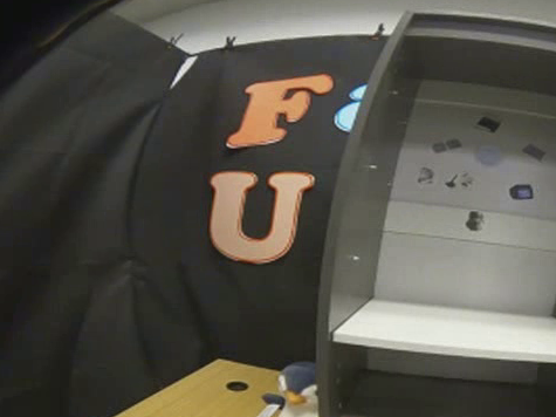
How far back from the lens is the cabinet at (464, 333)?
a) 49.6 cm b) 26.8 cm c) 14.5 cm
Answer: a
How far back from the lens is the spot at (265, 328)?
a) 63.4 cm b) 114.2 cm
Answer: b
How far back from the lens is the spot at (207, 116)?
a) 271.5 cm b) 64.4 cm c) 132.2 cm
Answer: c
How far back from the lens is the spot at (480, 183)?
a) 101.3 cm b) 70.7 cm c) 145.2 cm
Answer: b
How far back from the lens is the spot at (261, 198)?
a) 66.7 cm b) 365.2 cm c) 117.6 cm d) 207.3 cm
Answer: c
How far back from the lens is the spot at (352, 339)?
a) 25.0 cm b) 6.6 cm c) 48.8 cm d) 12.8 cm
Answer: c
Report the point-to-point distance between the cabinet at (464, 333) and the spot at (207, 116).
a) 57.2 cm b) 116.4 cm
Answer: b
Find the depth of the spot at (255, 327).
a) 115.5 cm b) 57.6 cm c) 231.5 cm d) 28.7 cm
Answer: a
